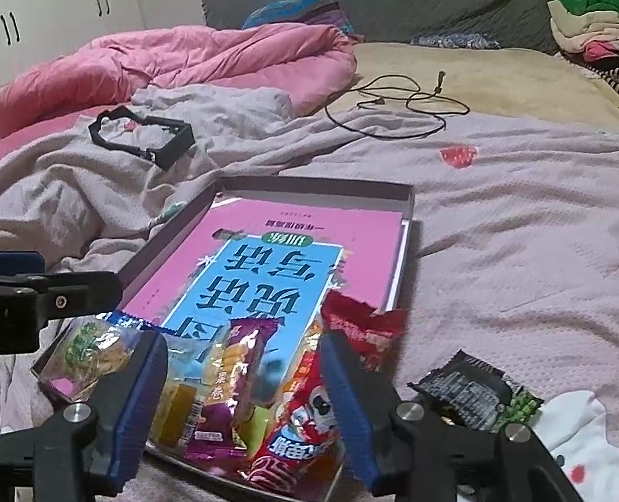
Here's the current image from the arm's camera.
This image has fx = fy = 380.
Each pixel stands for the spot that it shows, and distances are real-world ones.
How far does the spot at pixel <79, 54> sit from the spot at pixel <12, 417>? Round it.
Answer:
84cm
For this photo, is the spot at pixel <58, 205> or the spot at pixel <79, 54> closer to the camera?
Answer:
The spot at pixel <58, 205>, by the look of it.
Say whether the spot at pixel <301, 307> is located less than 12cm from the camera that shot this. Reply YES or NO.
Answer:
NO
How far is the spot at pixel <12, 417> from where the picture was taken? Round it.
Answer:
About 21cm.
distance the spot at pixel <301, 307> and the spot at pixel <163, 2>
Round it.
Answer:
299cm or so.
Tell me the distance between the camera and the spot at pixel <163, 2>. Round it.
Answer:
Approximately 229cm.
